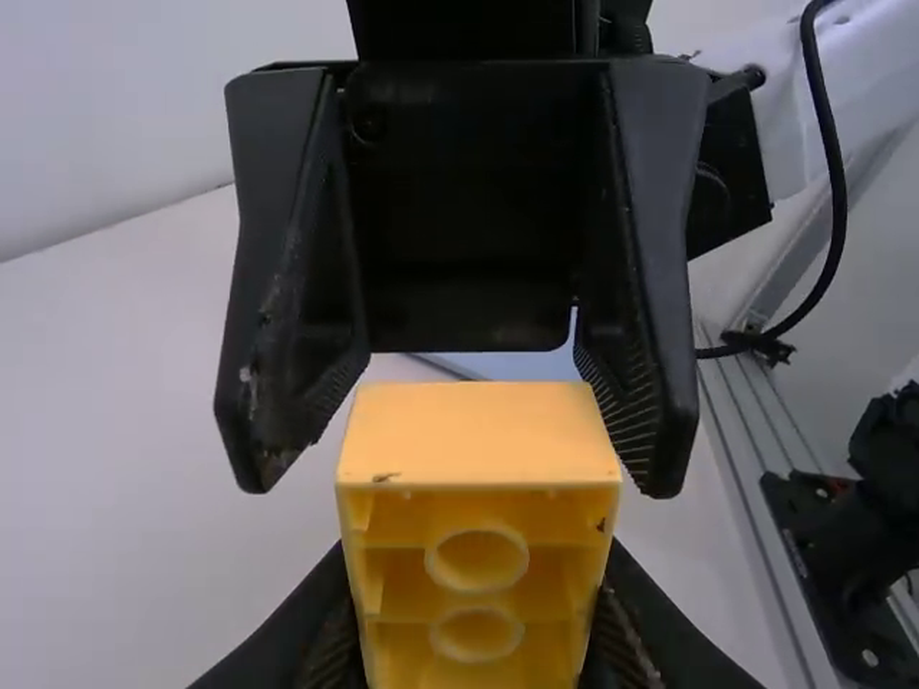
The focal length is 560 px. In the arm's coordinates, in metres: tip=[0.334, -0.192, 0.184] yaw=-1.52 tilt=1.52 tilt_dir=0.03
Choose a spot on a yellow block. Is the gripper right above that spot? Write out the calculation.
Yellow block: at (481, 432)
Where the gripper would land: (474, 553)
Gap right in the picture ≈ -0.009 m
Gap up in the picture ≈ -0.009 m (measured in the arm's xy plane; from this camera angle, the point appears above the landing spot)
Picture right, in the arm's axes = (cos(yaw), sin(yaw)) = (cos(-1.52), sin(-1.52)) = (0.051, -0.999)
Picture up, in the arm's axes = (-sin(yaw), cos(yaw)) = (0.999, 0.051)
Move = gap right * picture right + gap up * picture up = -0.009 * (0.051, -0.999) + (-0.009) * (0.999, 0.051) = (-0.009, 0.009) m
Goal = tip + move = (0.334, -0.192) + (-0.009, 0.009) = (0.325, -0.183) m
Length of the move = sqrt((-0.009)^2 + 0.009^2) = 0.013 m
Lined up (within 0.02 m)? 0.013 < 0.02, so yes
